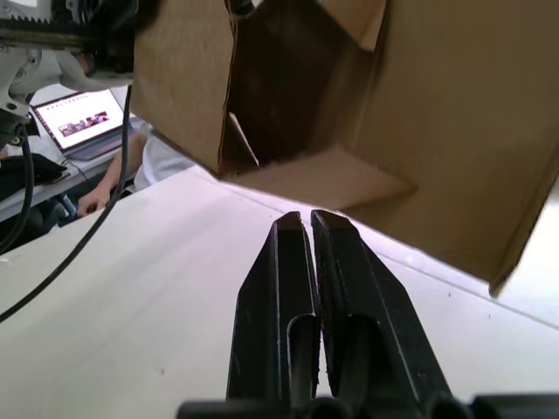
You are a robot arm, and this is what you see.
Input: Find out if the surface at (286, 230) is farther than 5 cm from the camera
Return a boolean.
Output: true
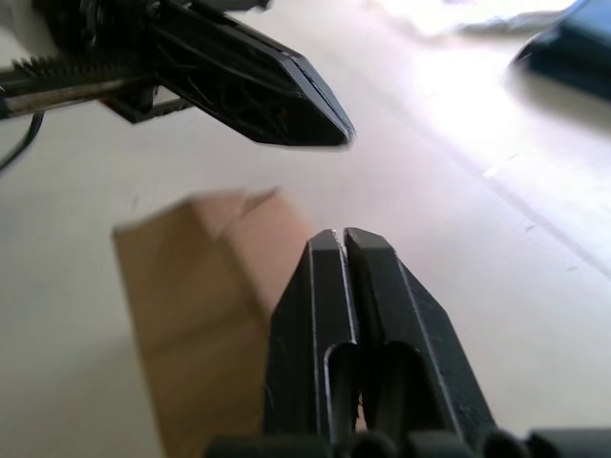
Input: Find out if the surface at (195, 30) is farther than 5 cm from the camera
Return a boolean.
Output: true
